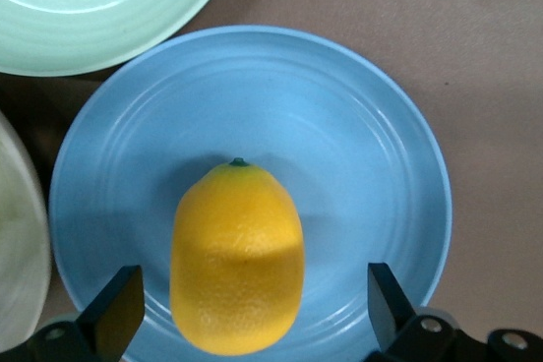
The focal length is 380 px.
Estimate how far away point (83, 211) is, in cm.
18.9
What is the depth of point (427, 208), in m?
0.19
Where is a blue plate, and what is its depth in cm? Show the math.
Position in the image: (357, 142)
Edges: (50, 196), (451, 196)
Size in pixels = 451 - 50 = 401 px
Real size ≈ 18.9 cm
Distance from the camera = focal length × real size / size in pixels = 380 × 18.9 / 401 = 17.9 cm
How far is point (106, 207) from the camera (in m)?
0.20
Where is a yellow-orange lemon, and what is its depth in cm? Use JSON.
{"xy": [240, 260], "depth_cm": 15.0}
